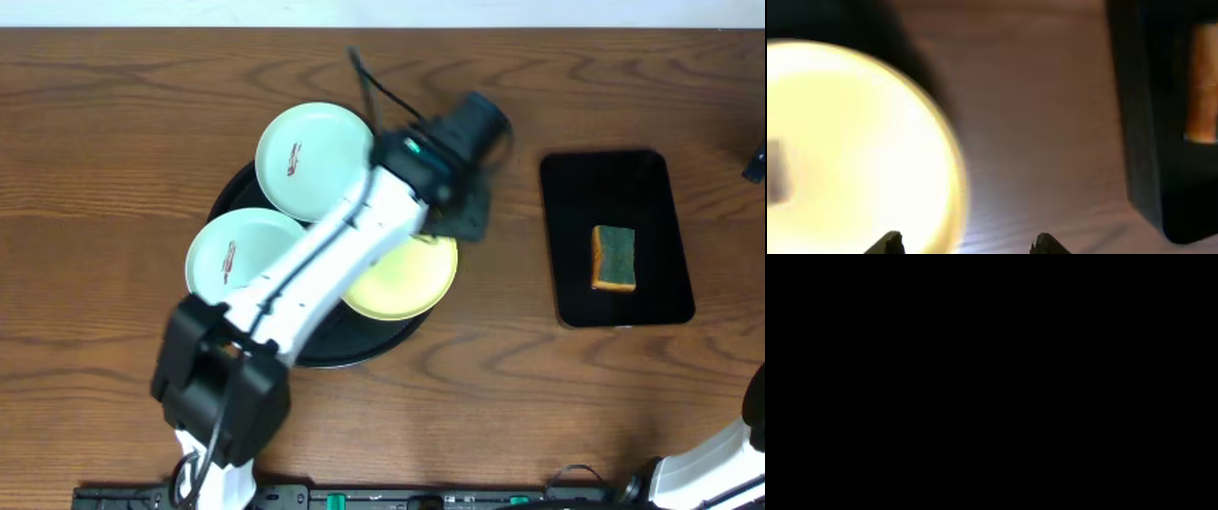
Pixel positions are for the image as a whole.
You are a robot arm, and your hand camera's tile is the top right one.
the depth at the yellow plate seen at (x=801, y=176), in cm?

Approximately 19.5 centimetres

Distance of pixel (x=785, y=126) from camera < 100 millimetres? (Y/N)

N

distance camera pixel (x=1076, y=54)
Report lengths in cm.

Approximately 24.2 centimetres

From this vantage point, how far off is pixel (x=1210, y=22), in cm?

Approximately 26.4 centimetres

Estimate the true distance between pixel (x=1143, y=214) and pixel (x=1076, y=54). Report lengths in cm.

Approximately 13.6 centimetres

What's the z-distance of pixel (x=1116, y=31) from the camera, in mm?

Approximately 243 millimetres

